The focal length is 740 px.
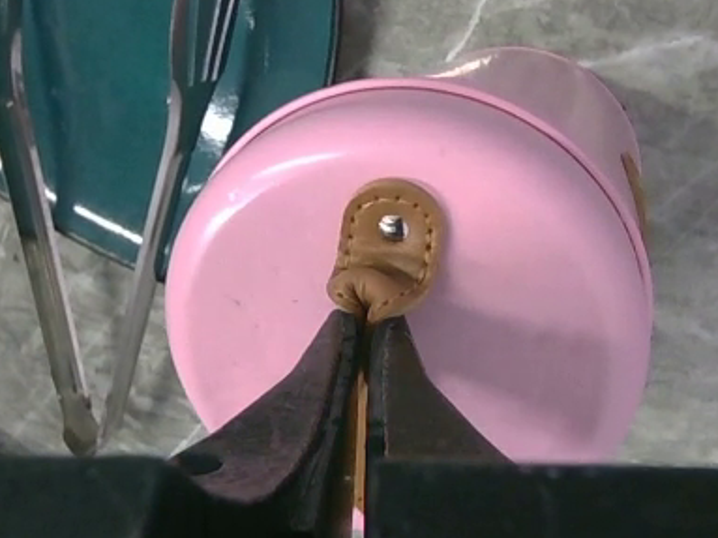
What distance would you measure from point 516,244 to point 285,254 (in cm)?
4.7

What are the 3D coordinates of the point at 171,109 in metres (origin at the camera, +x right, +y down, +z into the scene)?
(-0.077, -0.066, 0.306)

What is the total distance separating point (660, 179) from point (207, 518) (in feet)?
0.91

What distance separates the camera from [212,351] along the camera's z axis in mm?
167

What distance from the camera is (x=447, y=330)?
0.15m

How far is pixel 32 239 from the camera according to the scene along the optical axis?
14.39 inches

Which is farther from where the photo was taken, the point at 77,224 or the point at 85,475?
the point at 77,224

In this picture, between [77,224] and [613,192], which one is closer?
[613,192]

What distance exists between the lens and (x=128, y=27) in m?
0.33

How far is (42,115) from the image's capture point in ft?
1.17

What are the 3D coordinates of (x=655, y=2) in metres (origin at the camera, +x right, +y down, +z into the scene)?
(0.111, -0.100, 0.265)

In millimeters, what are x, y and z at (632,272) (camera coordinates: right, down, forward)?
(52, 1, 137)

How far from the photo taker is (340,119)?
140 mm

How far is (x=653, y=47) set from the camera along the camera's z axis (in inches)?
10.66

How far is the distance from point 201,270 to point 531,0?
0.19 metres

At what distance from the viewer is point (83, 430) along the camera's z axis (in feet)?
1.32

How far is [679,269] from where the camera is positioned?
0.29m

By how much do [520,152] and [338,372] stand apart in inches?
2.16

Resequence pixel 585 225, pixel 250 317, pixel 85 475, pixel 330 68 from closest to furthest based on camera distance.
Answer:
pixel 85 475, pixel 585 225, pixel 250 317, pixel 330 68

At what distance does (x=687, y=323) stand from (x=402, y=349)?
224 mm

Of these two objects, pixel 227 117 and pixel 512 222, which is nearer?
pixel 512 222

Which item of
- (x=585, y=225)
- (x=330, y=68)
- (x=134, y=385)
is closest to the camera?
(x=585, y=225)
